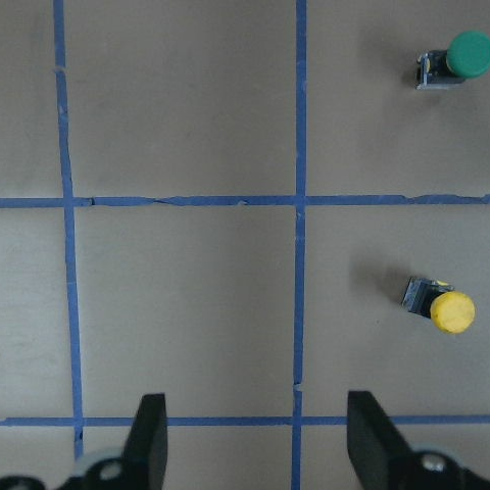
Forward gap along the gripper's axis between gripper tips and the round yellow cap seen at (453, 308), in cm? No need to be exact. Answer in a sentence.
Depth-wise, along the approach, the round yellow cap seen at (453, 308) lies in front of the fingers by 26 cm.
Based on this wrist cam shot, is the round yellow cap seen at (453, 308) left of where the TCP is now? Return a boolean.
false
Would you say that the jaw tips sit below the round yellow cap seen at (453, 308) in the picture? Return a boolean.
True.
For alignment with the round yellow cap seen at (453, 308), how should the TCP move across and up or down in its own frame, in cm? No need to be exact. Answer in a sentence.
The alignment correction needed for the round yellow cap seen at (453, 308) in the gripper's own frame is 19 cm right and 3 cm down.
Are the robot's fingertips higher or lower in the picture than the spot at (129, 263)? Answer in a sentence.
In the picture, the robot's fingertips appear lower than the spot at (129, 263).
